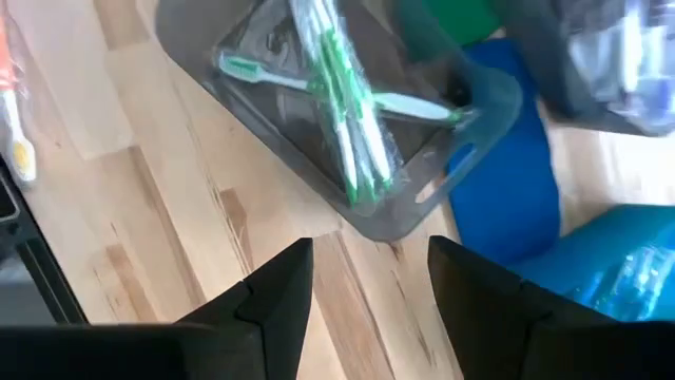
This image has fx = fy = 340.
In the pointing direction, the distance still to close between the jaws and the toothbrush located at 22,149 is 151mm.
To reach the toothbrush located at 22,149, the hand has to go left.
